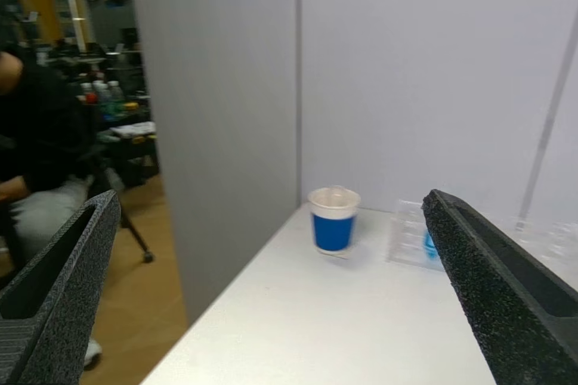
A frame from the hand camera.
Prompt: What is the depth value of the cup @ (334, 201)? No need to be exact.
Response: It's about 64 cm away.

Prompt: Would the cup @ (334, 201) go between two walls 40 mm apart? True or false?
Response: False.

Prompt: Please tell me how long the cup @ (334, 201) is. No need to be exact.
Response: 11 cm, roughly.

